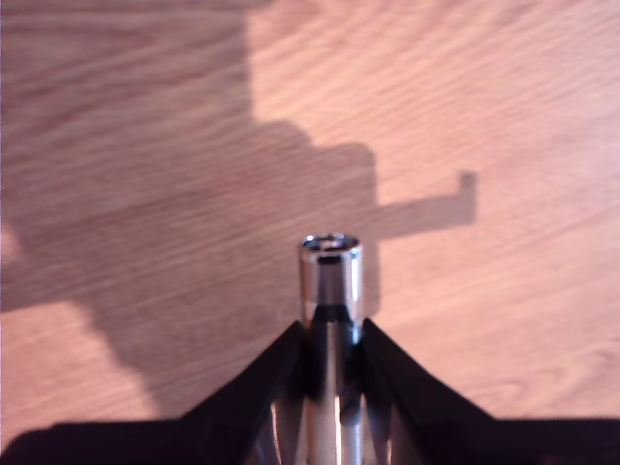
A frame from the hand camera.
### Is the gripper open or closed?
Closed around an object.

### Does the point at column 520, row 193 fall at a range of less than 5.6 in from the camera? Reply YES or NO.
NO.

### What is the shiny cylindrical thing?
It is a slim, silvery metal tube, perhaps a pen or pointer.

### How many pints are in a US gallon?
There are eight pints in a US gallon.

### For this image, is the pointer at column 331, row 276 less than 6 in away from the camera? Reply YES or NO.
YES.

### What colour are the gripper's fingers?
The gripper's fingers are black.

